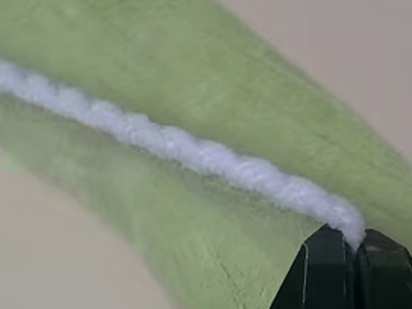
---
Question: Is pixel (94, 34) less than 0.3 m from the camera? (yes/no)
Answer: Yes.

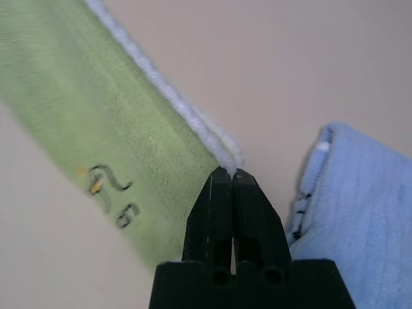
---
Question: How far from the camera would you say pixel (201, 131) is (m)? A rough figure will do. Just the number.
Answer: 0.17

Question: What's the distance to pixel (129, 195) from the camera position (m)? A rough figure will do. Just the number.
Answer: 0.17

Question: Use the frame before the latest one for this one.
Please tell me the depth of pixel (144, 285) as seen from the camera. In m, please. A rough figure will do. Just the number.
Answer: 0.26

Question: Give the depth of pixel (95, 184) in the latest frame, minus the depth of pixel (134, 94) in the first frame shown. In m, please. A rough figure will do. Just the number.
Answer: -0.06

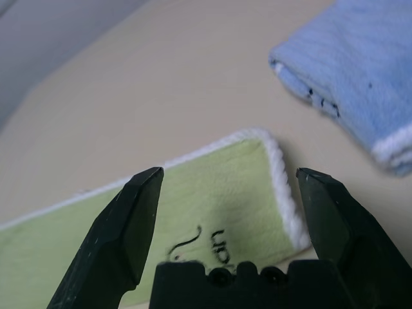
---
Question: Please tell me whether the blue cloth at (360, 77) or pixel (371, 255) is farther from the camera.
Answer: blue cloth at (360, 77)

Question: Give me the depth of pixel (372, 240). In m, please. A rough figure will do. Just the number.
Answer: 0.07

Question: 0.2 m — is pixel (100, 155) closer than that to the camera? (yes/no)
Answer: No.

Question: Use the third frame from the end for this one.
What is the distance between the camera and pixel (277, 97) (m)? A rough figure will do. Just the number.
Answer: 0.22

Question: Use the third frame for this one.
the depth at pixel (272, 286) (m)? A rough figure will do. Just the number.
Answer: 0.06

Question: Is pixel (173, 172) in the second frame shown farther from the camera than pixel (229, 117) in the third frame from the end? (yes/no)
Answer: No.

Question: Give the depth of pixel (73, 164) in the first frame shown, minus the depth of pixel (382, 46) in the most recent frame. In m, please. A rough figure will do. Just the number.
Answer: 0.08

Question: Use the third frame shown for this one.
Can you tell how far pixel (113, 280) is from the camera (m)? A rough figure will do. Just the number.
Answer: 0.08

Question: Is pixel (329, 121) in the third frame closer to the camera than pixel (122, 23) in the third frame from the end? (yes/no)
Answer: Yes.

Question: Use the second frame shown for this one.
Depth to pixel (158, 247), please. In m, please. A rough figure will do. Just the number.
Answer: 0.17

